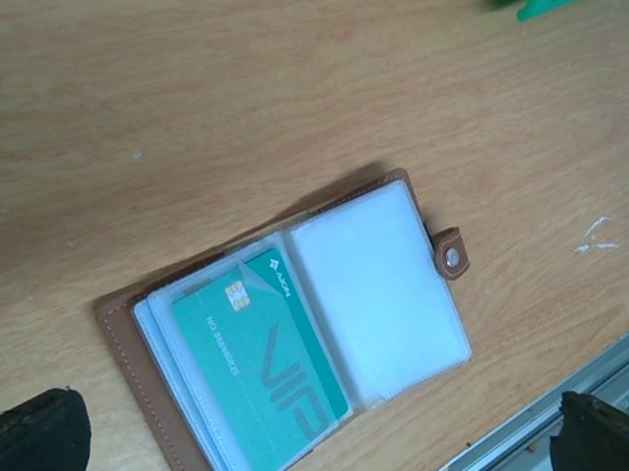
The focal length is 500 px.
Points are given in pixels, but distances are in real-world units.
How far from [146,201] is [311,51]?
109 mm

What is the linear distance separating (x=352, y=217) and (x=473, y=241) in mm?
95

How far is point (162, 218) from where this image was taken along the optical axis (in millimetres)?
206

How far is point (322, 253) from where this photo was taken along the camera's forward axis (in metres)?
0.225

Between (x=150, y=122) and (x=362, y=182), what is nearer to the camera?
(x=150, y=122)

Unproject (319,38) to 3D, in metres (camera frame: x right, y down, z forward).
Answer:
(0.003, -0.097, 0.246)

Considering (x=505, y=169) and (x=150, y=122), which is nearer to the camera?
(x=150, y=122)

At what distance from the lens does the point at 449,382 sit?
0.274 metres

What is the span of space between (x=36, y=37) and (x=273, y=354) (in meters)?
0.156

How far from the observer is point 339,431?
24.0cm

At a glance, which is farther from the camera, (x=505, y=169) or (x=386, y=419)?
(x=505, y=169)

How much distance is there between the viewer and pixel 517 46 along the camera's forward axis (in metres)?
0.312

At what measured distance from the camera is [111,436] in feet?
0.633

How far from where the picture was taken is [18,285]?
181 mm

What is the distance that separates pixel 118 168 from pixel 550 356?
0.907ft

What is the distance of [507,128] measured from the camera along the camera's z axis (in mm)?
305

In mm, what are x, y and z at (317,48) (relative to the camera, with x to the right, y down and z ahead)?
(1, -91, 245)

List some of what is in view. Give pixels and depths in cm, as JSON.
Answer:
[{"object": "metal rail", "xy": [625, 349], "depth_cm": 35.7}, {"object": "teal card", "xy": [267, 368], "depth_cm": 21.2}]
